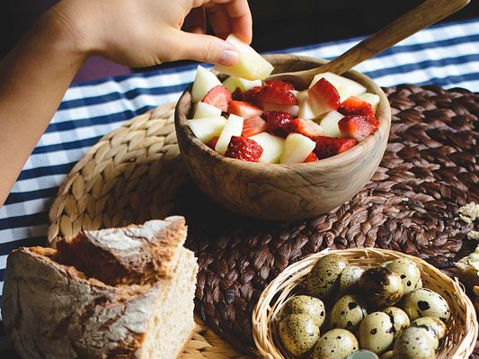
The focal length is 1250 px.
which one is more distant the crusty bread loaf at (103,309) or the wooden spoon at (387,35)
The farther one is the wooden spoon.
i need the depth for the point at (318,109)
Roughly 105.1cm from the viewpoint.
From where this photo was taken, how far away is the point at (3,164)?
It's roughly 95.8cm from the lens.
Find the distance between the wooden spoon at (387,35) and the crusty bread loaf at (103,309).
The distance is about 36.3cm.
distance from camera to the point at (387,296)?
It's 94.3cm away.
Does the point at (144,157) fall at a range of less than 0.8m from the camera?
No.
